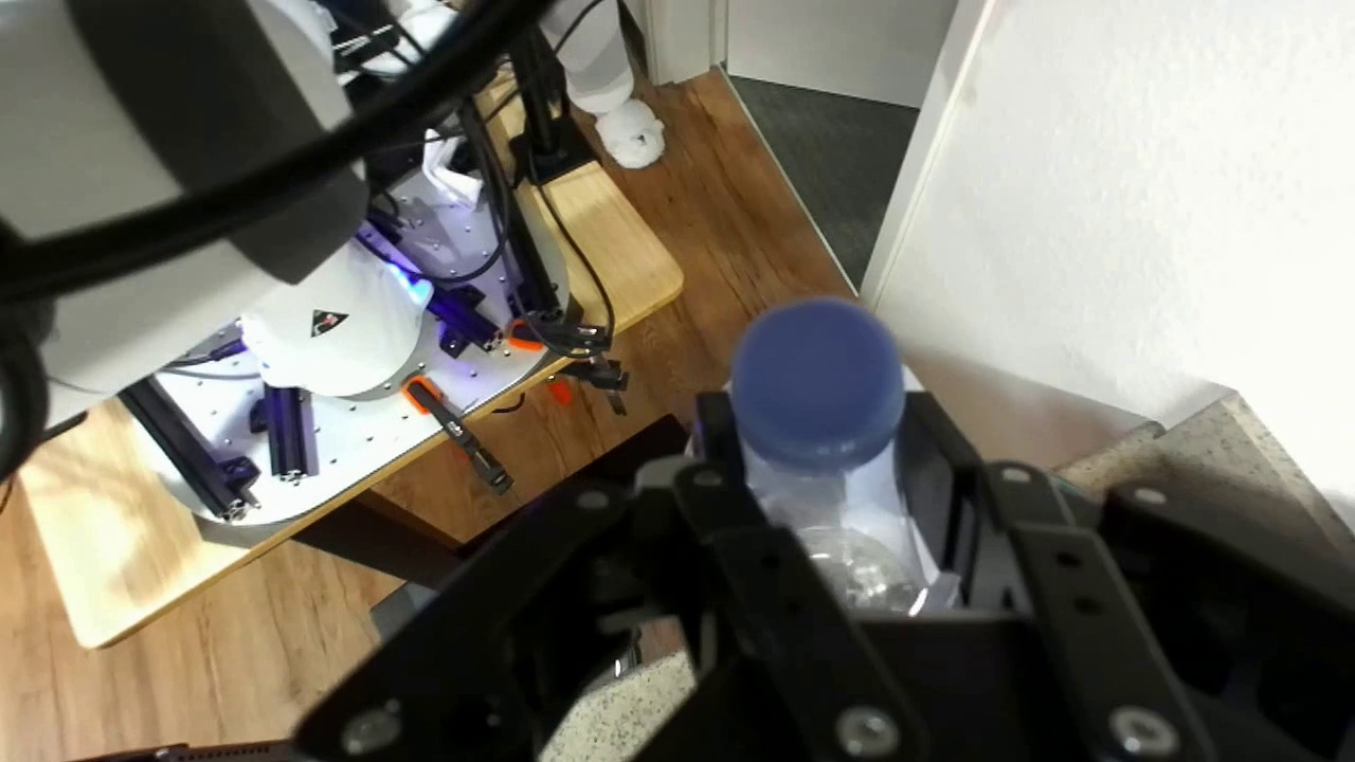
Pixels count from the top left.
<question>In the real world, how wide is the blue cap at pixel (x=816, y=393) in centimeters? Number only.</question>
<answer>3.3</answer>
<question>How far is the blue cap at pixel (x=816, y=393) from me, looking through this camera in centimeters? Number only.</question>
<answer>15.0</answer>
